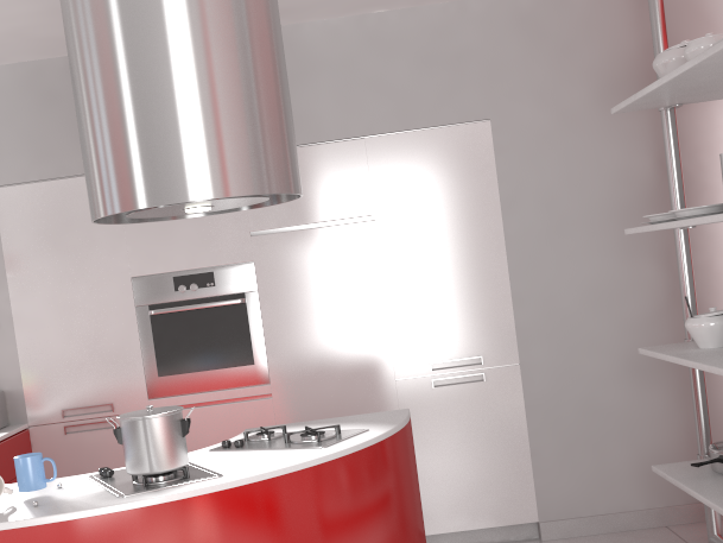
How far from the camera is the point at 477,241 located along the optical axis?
5.07 meters

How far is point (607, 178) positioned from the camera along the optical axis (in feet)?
16.7

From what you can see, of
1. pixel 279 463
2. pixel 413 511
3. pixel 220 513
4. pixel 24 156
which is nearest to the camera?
pixel 220 513

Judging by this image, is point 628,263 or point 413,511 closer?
point 413,511

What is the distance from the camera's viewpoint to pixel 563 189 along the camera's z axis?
5077 millimetres

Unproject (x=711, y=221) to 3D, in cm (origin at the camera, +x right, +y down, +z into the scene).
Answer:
(113, -16, 350)

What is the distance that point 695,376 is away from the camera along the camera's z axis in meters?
4.62

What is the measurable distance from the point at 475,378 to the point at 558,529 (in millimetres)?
829

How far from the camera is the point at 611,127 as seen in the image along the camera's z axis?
5080 mm

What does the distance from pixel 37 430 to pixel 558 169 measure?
280 centimetres

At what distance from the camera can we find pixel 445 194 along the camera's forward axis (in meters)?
5.07

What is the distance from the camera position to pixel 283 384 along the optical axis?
505 cm

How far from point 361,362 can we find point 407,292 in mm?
403

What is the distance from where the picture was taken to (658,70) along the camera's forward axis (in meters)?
4.28

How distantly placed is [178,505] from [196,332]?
91.8 inches

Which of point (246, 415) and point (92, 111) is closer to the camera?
point (92, 111)

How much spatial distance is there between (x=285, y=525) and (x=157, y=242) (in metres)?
2.40

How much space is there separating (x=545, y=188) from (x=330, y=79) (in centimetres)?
114

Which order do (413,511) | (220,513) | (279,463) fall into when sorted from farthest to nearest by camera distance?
(413,511)
(279,463)
(220,513)

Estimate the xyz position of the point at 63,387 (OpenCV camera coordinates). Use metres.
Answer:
(-1.45, 0.56, 5.03)

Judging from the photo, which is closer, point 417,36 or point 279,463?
point 279,463

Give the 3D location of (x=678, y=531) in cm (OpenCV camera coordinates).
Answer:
(148, 122, 495)

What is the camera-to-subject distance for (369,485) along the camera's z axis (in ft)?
10.6
